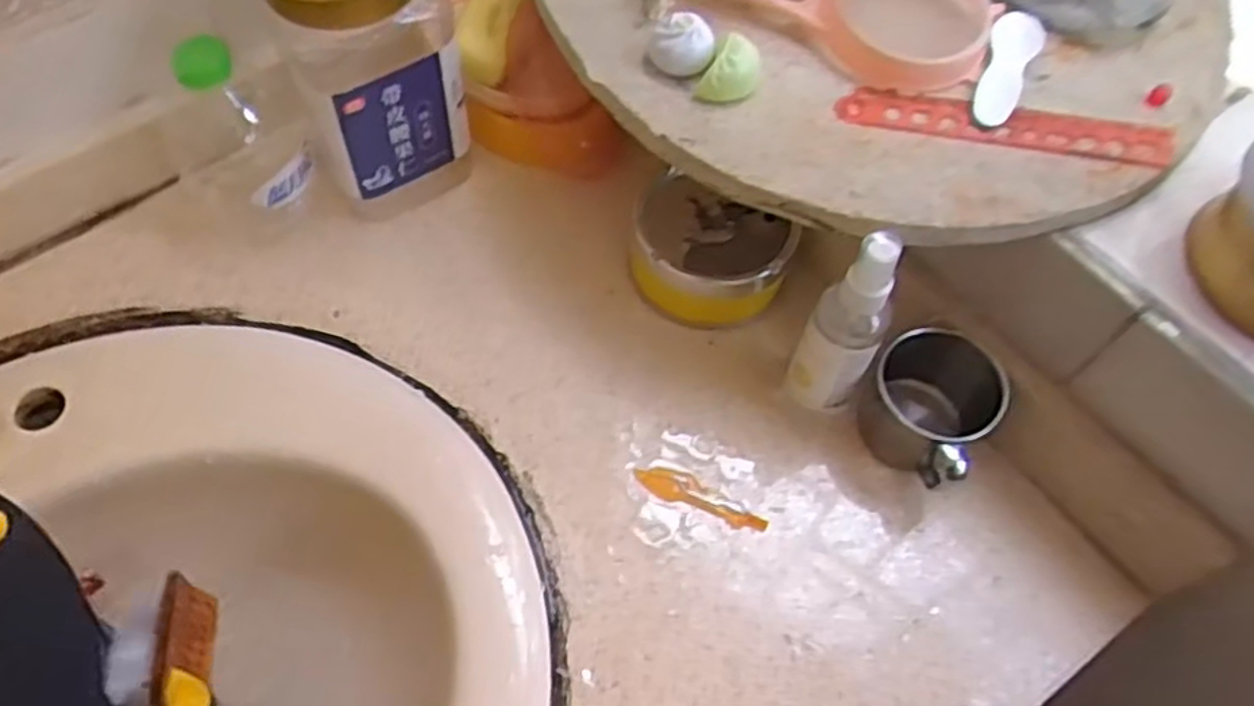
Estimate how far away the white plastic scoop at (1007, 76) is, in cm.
45.1
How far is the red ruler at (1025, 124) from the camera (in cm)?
43.6
